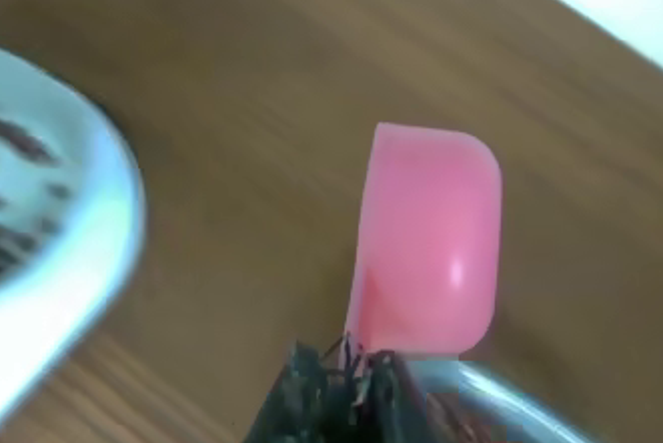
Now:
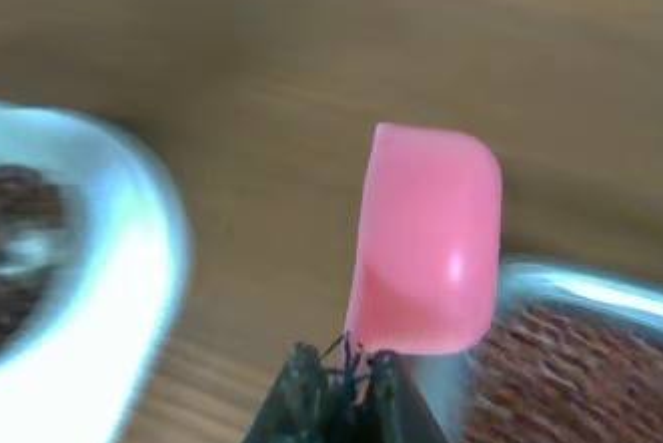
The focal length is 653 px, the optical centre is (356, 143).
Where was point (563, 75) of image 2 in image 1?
[503, 201]
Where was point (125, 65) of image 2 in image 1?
[127, 61]
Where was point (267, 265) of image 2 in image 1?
[205, 286]
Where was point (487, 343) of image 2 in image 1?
hidden
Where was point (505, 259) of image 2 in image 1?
hidden
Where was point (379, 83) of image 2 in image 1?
[350, 156]
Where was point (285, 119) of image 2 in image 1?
[259, 160]
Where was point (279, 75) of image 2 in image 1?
[265, 119]
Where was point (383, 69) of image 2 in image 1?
[357, 145]
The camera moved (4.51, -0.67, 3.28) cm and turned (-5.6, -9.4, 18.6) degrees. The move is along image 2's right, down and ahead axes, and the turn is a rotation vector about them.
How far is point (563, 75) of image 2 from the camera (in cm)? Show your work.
Same point in image 1: (503, 201)
Lens distortion: small
Without the rotation = (503, 201) rotated by (5.6, 9.4, -18.6) degrees = (620, 69)
Shift in x = 620 - 563 = 57 px
Pixels from centre = 620 - 356 = 264 px
Depth = (focal length * move right - pixels from centre * move ahead) / shift = (653 * 4.51 - 264 * 3.28) / 57 = (2945.03 - 865.92) / 57 = 2079.11 / 57 = 36.5 cm
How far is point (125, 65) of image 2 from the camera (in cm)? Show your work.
Same point in image 1: (127, 61)
Lens distortion: small
Without the rotation = (127, 61) rotated by (5.6, 9.4, -18.6) degrees = (215, 60)
Shift in x = 215 - 125 = 90 px
Pixels from centre = 215 - 356 = -141 px
Depth = (focal length * move right - pixels from centre * move ahead) / shift = (653 * 4.51 - (-141) * 3.28) / 90 = (2945.03 - (-462.48)) / 90 = 3407.51 / 90 = 37.9 cm
